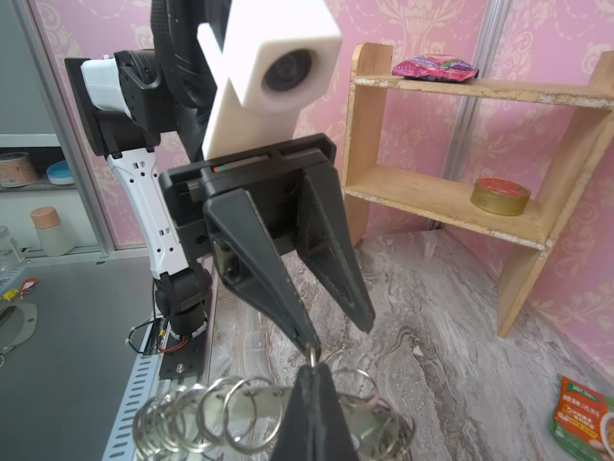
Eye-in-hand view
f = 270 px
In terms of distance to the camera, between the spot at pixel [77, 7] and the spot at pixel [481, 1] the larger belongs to the spot at pixel [481, 1].
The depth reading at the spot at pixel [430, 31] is 67.1 cm.
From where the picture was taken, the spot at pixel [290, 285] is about 12.1 cm away.
